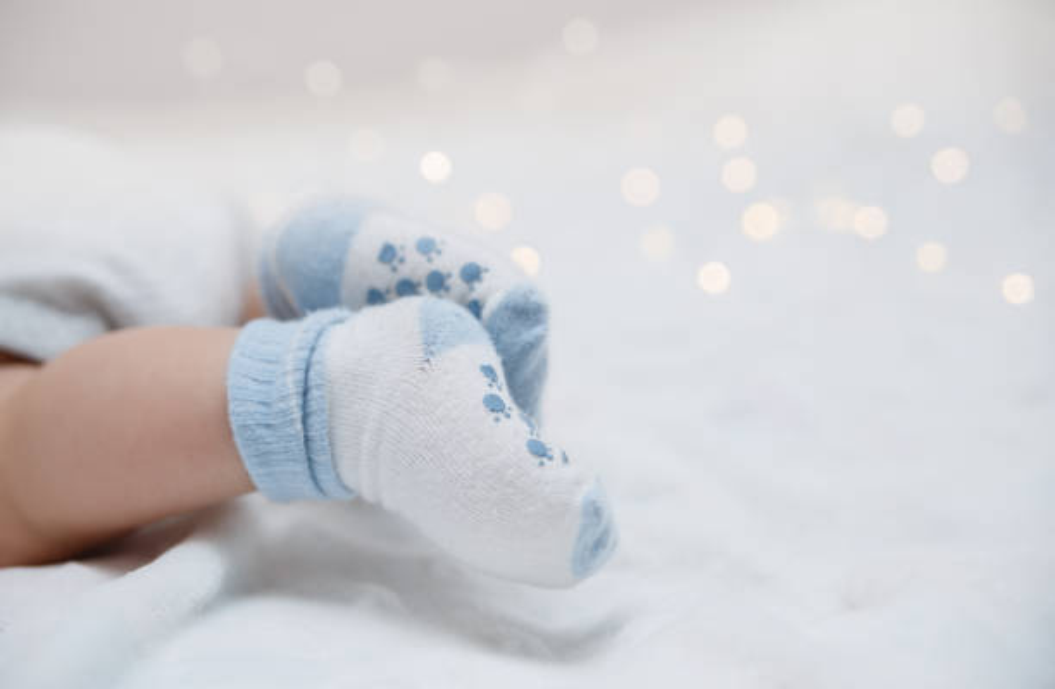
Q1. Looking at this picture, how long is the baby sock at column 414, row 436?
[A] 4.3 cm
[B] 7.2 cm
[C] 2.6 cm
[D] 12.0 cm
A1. D

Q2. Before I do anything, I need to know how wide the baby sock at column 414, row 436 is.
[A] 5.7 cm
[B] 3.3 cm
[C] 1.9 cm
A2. A

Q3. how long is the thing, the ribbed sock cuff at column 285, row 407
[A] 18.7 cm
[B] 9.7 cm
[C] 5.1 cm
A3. C

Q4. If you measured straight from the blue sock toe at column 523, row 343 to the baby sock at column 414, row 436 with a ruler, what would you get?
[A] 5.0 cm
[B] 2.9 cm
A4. A

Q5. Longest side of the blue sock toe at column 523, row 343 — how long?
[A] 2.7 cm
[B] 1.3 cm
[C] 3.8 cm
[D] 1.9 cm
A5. C

